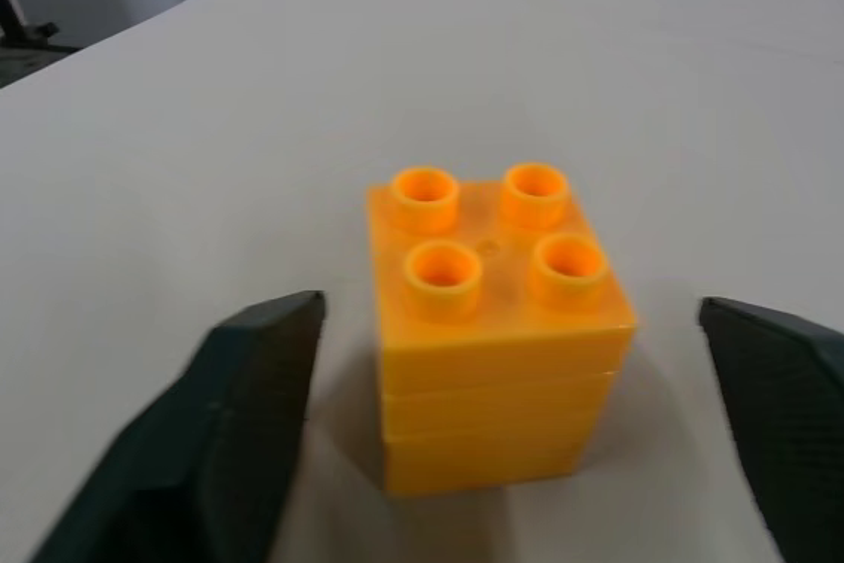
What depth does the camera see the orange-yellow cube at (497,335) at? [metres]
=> Approx. 0.075 m
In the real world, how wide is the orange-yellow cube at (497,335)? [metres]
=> Approx. 0.034 m
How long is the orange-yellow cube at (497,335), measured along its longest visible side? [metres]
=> Approx. 0.050 m
